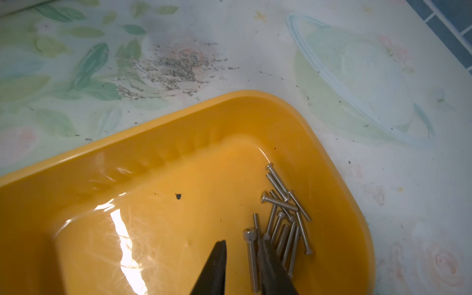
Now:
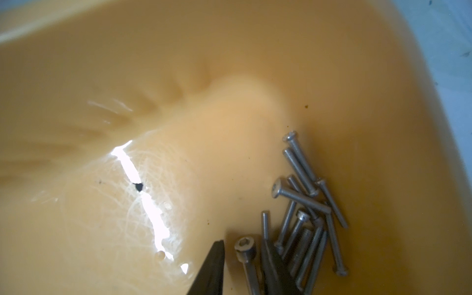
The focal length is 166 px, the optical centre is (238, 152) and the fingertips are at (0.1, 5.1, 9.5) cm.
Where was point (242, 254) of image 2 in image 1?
[247, 236]
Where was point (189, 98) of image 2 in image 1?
[212, 145]
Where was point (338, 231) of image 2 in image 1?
[305, 223]
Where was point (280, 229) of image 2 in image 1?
[267, 224]
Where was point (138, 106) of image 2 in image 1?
[185, 148]
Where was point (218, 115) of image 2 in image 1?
[226, 154]
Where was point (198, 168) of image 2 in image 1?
[215, 185]
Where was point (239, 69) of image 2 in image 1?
[238, 130]
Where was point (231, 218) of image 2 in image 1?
[235, 217]
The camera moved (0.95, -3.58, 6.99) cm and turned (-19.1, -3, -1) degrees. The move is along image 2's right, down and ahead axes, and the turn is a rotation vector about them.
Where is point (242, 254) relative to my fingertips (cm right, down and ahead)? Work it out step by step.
Same point in image 1: (247, 236)
Lens distortion: small
With the camera's turn undone = (247, 236) rotated by (19.1, 3, 1) degrees = (254, 175)
Disparity in y = 175 - 254 = -79 px
Pixels from centre = 175 - 152 = 23 px
Depth = (focal length · move down - pixels from centre · move ahead) / disparity = (166 · (-3.58) - 23 · 6.99) / (-79) = (-594.28 - 160.77) / (-79) = -755.05 / (-79) = 9.6 cm
Right of the camera ≈ 0.3 cm
Down from the camera ≈ 5.4 cm
Offset = (right, down, depth) - fingertips = (0.3, 5.4, 9.6) - (0.1, 5.1, 9.5) = (0.2, 0.3, 0.1) cm
Would the fingertips close on that exact spot? yes
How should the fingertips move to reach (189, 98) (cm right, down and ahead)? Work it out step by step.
Same point in image 1: (212, 145)
Lens distortion: small
With the camera's turn undone = (212, 145) rotated by (19.1, 3, 1) degrees = (220, 86)
Disparity in x = 220 - 189 = 31 px
Pixels from centre = 220 - 238 = -18 px
Depth = (focal length · move right - pixels from centre · move ahead) / disparity = (166 · 0.95 - (-18) · 6.99) / 31 = (157.7 - (-125.82)) / 31 = 283.52 / 31 = 9.1 cm
Right of the camera ≈ -2.7 cm
Down from the camera ≈ -2.8 cm
Offset = (right, down, depth) - fingertips = (-2.7, -2.8, 9.1) - (0.1, 5.1, 9.5) = (-2.8, -7.9, -0.4) cm
Would the fingertips close on that exact spot? no
